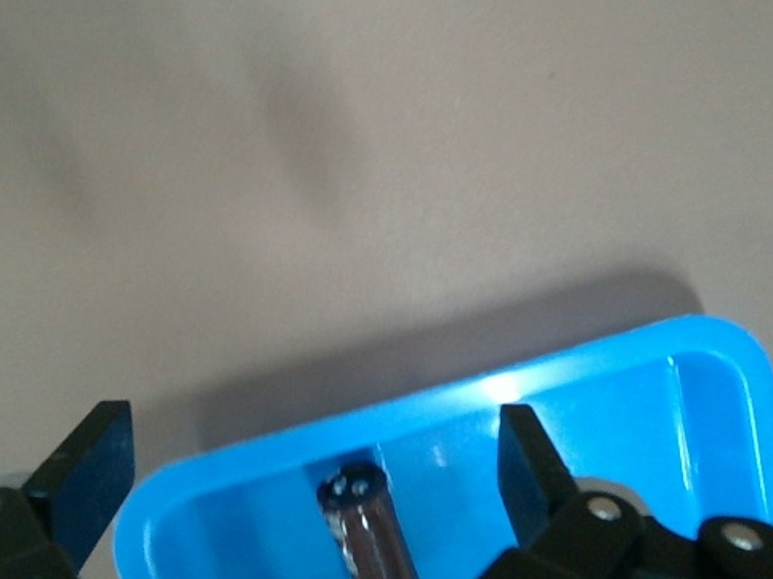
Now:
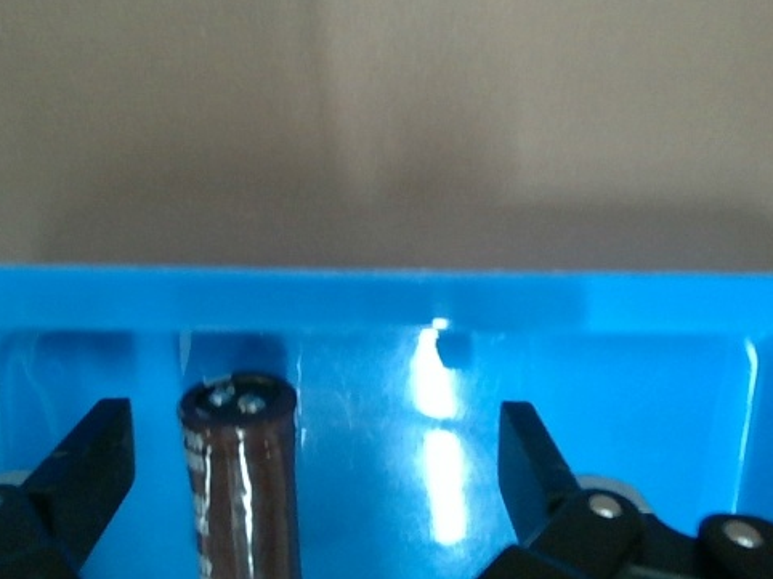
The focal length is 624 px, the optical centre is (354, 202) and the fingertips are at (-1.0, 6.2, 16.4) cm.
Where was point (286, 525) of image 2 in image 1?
[401, 553]
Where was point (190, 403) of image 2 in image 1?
[323, 496]
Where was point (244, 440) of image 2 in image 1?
[363, 512]
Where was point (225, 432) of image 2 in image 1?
[349, 510]
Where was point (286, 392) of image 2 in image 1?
[378, 473]
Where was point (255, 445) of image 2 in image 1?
[370, 513]
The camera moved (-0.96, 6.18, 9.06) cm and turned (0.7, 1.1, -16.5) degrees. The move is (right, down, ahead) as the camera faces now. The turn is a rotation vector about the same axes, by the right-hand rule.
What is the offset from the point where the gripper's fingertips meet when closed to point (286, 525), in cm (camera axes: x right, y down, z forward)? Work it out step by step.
Match in image 1: (401, 553)
Lens distortion: small, but there's too little parallax to triangulate reliably
Estimated depth ≈ 15.5 cm
Right of the camera = (x - centre x) × depth / focal length = (286 - 354) × 15.5 / 624 = -1.7 cm
Down from the camera = (y - centre y) × depth / focal length = (525 - 202) × 15.5 / 624 = 8.0 cm
From the fingertips = (right, down, depth) - fingertips = (-1.7, 8.0, 15.5) - (-1.0, 6.2, 16.4) = (-0.7, 1.8, -0.9) cm
Would closing now pinch that exact spot? maybe
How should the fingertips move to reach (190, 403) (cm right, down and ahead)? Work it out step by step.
Match in image 1: (323, 496)
Lens distortion: small
Corrected for the turn = (323, 496) rotated by (-0.7, -1.1, 16.5) degrees = (227, 483)
Shift in y = 483 - 403 = 80 px
Pixels from centre = 483 - 202 = 281 px
Depth = (focal length × move down - pixels from centre × move ahead) / shift = (624 × 6.18 - 281 × 9.06) / 80 = (3856.32 - 2545.86) / 80 = 1310.46 / 80 = 16.4 cm
Right of the camera = (x - centre x) × depth / focal length = (190 - 354) × 16.4 / 624 = -4.3 cm
Down from the camera = (y - centre y) × depth / focal length = (403 - 202) × 16.4 / 624 = 5.3 cm
From the fingertips = (right, down, depth) - fingertips = (-4.3, 5.3, 16.4) - (-1.0, 6.2, 16.4) = (-3.3, -0.9, 0.0) cm
Would closing now pinch that exact spot? maybe
